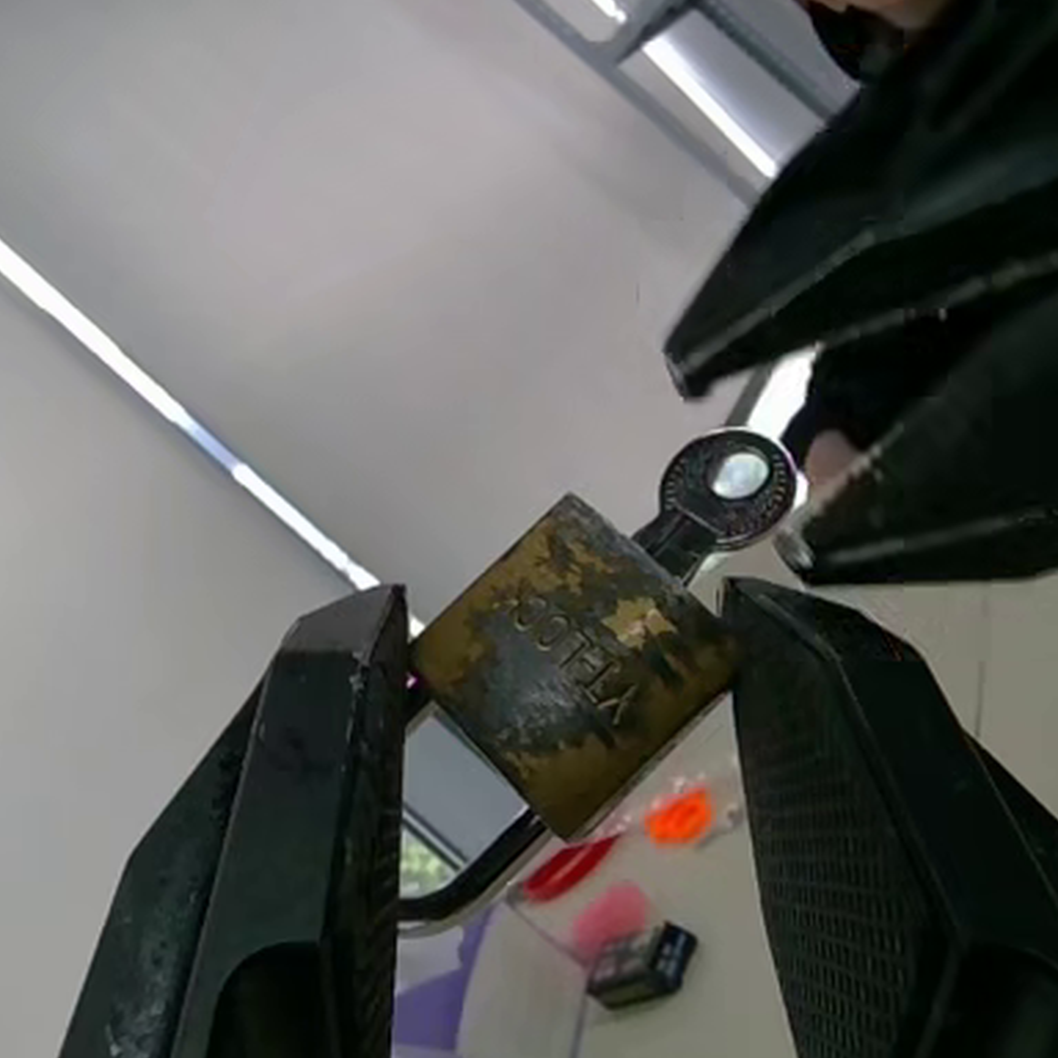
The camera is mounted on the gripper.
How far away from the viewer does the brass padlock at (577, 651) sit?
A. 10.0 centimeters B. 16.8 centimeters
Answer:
A
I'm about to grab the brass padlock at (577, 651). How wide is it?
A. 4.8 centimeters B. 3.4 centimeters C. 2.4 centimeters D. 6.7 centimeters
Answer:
C
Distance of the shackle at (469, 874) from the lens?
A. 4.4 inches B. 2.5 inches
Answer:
A
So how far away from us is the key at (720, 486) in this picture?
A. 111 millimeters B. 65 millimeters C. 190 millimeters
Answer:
A
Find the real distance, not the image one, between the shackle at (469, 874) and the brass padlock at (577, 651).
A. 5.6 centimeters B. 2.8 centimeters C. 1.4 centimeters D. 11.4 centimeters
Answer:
B
